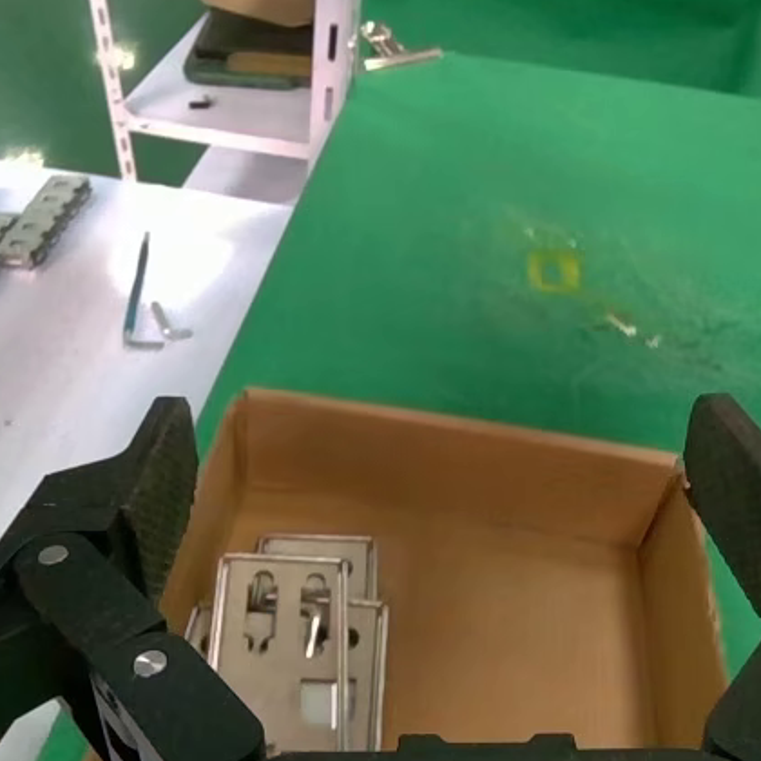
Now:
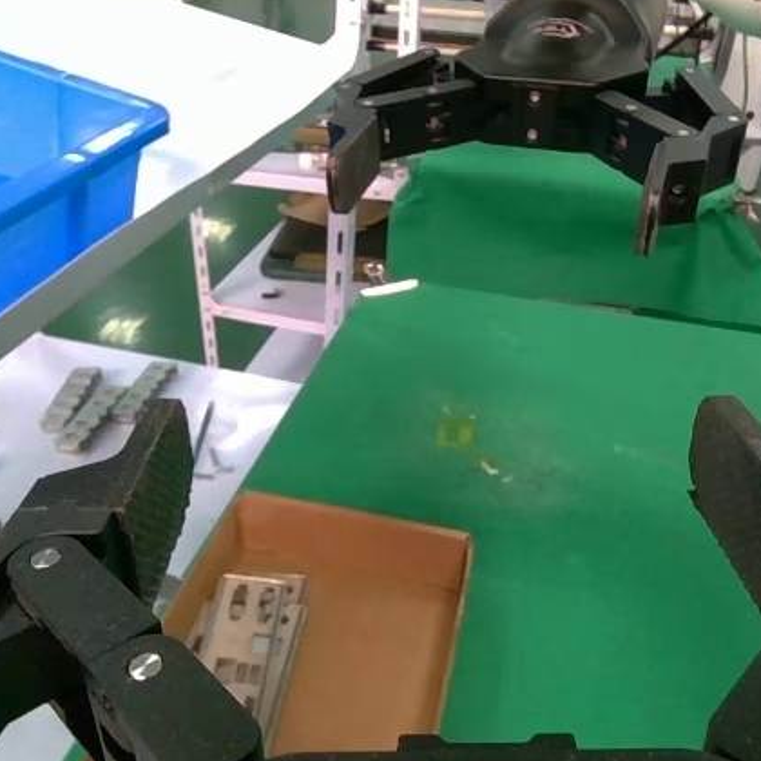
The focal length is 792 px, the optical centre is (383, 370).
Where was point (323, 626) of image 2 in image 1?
[419, 633]
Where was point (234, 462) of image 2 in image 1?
[193, 323]
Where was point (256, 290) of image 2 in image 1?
[181, 99]
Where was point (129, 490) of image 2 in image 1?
on the gripper
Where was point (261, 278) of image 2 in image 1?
[186, 83]
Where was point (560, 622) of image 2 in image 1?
out of view
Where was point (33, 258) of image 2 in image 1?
out of view
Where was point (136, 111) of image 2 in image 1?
out of view
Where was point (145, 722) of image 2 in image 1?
on the gripper
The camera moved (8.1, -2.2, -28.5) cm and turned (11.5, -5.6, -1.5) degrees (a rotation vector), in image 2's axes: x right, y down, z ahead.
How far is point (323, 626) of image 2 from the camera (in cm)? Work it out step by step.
Same point in image 1: (419, 633)
Lens distortion: small
Without the rotation = (419, 633) rotated by (-11.5, 5.6, 1.5) degrees = (495, 831)
Parallax in y = 831 - 626 = 205 px
Pixels from centre = 831 - 370 = 461 px
Depth = (focal length * move down - pixels from centre * move ahead) / parallax = (792 * (-2.2) - 461 * (-28.5)) / 205 = (-1742.4 - (-13138.5)) / 205 = 11396.1 / 205 = 55.6 cm
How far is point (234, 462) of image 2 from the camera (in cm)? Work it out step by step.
Same point in image 1: (193, 323)
Lens distortion: small
Without the rotation = (193, 323) rotated by (-11.5, 5.6, 1.5) degrees = (272, 478)
Parallax in x = 272 - 234 = 38 px
Pixels from centre = 272 - 383 = -111 px
Depth = (focal length * move right - pixels from centre * move ahead) / parallax = (792 * 8.1 - (-111) * (-28.5)) / 38 = (6415.2 - 3163.5) / 38 = 3251.7 / 38 = 85.6 cm
